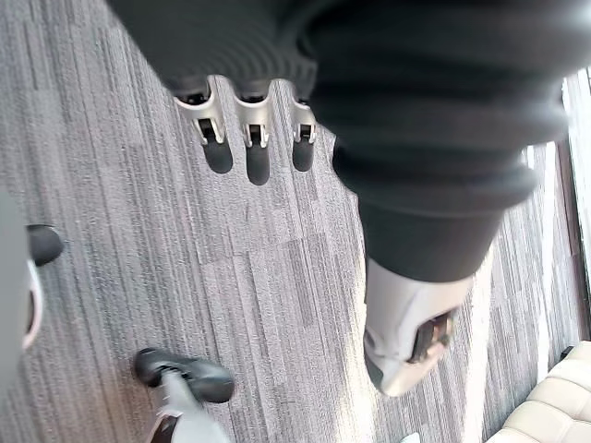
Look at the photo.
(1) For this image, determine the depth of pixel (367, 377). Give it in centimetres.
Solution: ~79.6 centimetres
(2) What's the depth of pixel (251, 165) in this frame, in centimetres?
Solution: ~19.0 centimetres
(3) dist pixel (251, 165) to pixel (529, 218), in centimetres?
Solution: ~165.5 centimetres
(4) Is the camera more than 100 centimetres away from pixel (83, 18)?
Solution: no
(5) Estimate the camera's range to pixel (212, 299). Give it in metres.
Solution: ~0.584 metres
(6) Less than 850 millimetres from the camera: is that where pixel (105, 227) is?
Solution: yes
